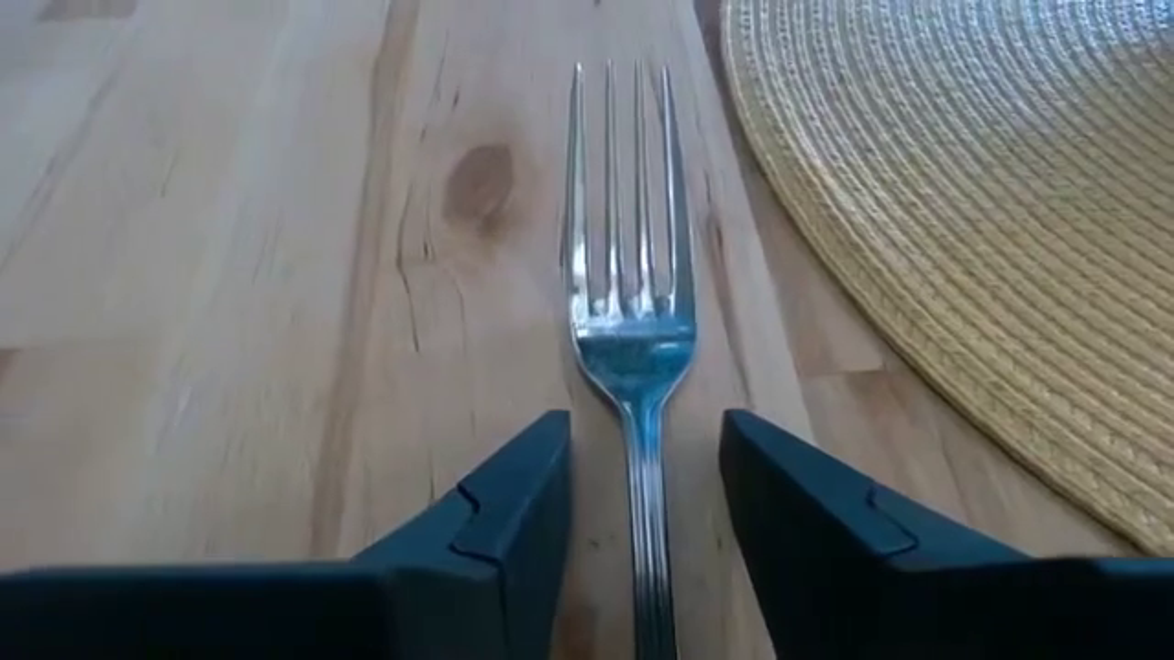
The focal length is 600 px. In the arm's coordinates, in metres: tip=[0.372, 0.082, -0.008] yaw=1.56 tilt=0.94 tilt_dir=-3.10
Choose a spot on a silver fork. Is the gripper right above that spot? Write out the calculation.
Silver fork: pixel (635, 345)
Spot straight below the gripper: (651, 433)
Offset right in the image ~ -0.002 m
Offset up in the image ~ 0.017 m
Image right, in the arm's axes = (cos(yaw), sin(yaw)) = (cos(1.56), sin(1.56)) = (0.011, 1.000)
Image up, in the arm's axes = (-sin(yaw), cos(yaw)) = (-1.000, 0.011)
Move = offset right * image right + offset up * image up = -0.002 * (0.011, 1.000) + 0.017 * (-1.000, 0.011) = (-0.017, -0.002) m
New position = tip + move = (0.372, 0.082) + (-0.017, -0.002) = (0.355, 0.080) m
Length of the move = sqrt((-0.017)**2 + (-0.002)**2) = 0.017 m
Lined up (within 0.02 m)? 0.017 < 0.02, so yes
